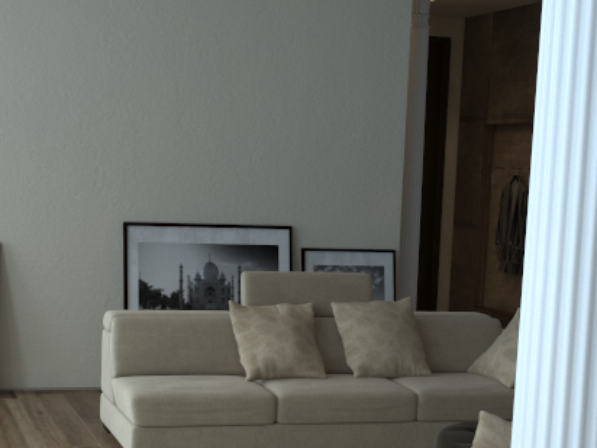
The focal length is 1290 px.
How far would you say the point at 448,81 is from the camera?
12.4 metres

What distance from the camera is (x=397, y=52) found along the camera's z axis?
29.9ft

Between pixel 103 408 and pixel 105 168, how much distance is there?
192 cm

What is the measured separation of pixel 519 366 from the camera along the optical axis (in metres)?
1.71

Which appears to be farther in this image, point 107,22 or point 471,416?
point 107,22

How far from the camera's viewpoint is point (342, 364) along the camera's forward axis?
7.31 m

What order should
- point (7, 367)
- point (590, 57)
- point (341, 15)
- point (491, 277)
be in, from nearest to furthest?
point (590, 57) → point (7, 367) → point (341, 15) → point (491, 277)

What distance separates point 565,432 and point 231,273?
716cm

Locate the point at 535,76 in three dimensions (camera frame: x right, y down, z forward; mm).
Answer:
(2003, -1245, 11111)

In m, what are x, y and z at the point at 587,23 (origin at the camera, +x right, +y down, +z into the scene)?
(0.36, -0.25, 1.63)

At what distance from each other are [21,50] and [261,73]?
1625 millimetres

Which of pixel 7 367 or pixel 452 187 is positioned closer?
pixel 7 367

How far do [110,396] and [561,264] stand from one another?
18.5 ft

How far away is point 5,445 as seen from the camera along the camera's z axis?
6800 millimetres

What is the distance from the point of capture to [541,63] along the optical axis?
5.55ft

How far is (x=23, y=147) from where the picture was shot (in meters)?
8.34

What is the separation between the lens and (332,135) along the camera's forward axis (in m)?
9.01

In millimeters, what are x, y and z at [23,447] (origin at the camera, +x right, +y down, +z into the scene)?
(-1475, 1197, 6786)

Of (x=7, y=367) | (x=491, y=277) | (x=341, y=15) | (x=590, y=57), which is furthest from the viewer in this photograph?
(x=491, y=277)

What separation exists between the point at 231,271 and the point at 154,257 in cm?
54

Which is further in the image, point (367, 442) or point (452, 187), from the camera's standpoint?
point (452, 187)

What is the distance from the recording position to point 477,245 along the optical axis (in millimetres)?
12049

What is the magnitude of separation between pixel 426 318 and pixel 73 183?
2529mm
